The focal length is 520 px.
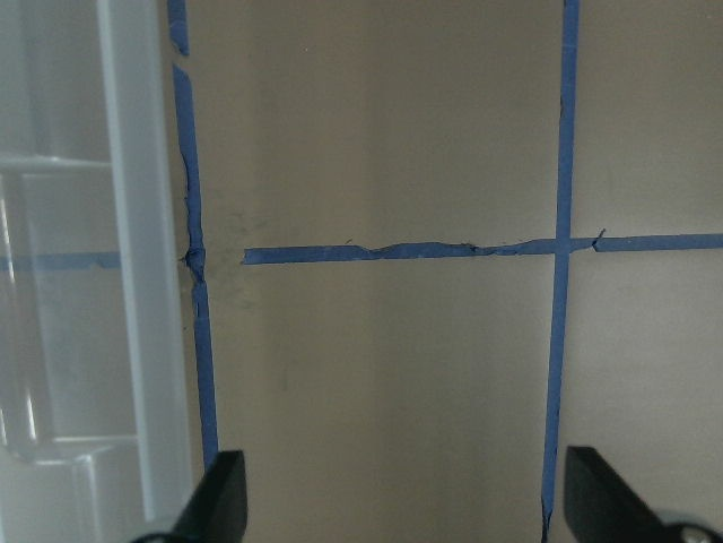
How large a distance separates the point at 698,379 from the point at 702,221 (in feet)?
0.383

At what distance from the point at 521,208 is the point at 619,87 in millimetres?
99

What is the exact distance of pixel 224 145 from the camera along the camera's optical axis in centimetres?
31.7

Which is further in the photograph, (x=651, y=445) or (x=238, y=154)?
(x=651, y=445)

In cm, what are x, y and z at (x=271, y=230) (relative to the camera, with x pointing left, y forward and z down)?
(6.1, 32.9, -2.4)

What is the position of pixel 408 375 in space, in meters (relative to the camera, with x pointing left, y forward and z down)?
(-0.027, 0.356, 0.073)

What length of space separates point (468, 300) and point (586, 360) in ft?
0.324

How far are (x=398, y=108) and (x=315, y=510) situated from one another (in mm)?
279

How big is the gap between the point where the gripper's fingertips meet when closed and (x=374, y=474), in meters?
0.224

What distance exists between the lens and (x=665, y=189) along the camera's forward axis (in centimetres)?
35.2

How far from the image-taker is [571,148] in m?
0.340

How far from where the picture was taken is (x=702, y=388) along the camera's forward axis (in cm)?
38.3

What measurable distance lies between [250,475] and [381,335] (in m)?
0.132

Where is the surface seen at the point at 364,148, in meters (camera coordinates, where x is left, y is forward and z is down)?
(0.002, 0.326, -0.074)

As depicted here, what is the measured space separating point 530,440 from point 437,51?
0.273 m

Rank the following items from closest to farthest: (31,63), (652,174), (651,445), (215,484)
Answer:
(215,484), (31,63), (652,174), (651,445)

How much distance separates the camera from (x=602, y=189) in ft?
1.140

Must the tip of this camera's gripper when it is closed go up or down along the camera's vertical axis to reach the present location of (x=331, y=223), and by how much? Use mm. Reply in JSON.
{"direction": "up", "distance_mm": 88}

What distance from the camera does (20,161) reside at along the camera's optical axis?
0.306 m

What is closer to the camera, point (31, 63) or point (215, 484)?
point (215, 484)

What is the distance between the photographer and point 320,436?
35.7 centimetres

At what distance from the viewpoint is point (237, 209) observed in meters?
0.325

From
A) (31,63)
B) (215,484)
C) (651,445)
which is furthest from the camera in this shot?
(651,445)

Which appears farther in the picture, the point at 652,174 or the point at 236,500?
the point at 652,174

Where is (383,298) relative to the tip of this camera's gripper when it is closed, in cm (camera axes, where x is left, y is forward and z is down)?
(0.1, 18.5, -4.0)

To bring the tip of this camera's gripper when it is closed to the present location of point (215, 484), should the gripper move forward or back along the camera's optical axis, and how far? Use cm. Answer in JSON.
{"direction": "back", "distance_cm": 3.5}

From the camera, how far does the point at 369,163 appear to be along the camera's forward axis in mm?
328
